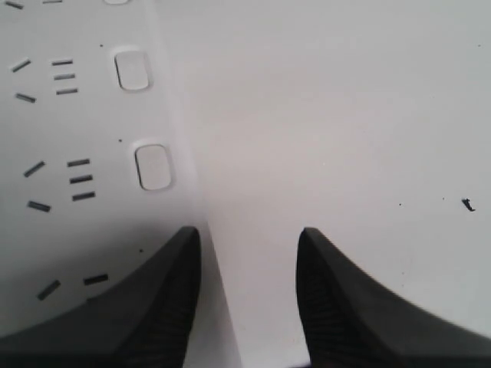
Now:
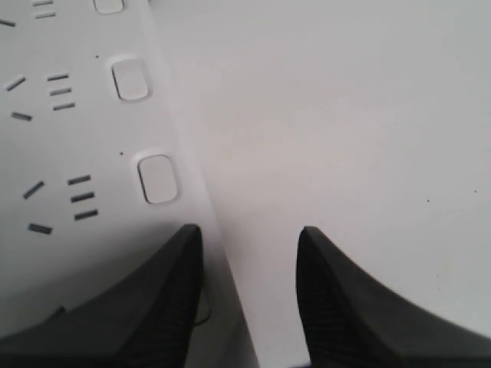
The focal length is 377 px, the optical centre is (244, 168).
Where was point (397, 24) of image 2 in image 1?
[370, 60]
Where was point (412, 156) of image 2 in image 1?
[375, 180]
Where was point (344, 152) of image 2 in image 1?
[316, 172]
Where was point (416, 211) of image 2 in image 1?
[374, 229]
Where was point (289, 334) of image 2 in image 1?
[256, 333]
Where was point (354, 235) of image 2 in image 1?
hidden
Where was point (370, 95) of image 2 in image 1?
[342, 122]
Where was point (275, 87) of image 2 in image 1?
[258, 109]
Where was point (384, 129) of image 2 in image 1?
[352, 154]
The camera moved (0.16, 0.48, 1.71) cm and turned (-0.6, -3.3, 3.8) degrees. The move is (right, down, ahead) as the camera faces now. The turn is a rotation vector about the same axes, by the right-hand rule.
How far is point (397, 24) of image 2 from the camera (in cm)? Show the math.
Match in image 1: (370, 60)
Lens distortion: small
Corrected for the turn = (370, 60) rotated by (0.6, 3.3, -3.8) degrees = (387, 44)
Disparity in y = 44 − 24 = 20 px
Pixels from centre = 44 − 168 = -124 px
Depth = (focal length × move down − pixels from centre × move ahead) / disparity = (377 × 0.48 − (-124) × 1.71) / 20 = (180.96 − (-212.04)) / 20 = 393 / 20 = 19.6 cm
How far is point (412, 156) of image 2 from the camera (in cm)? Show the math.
Match in image 1: (375, 180)
Lens distortion: small
Corrected for the turn = (375, 180) rotated by (0.6, 3.3, -3.8) degrees = (400, 167)
Disparity in x = 400 − 412 = -12 px
Pixels from centre = 400 − 244 = 156 px
Depth = (focal length × move right − pixels from centre × move ahead) / disparity = (377 × 0.16 − 156 × 1.71) / (-12) = (60.32 − 266.76) / (-12) = -206.44 / (-12) = 17.2 cm
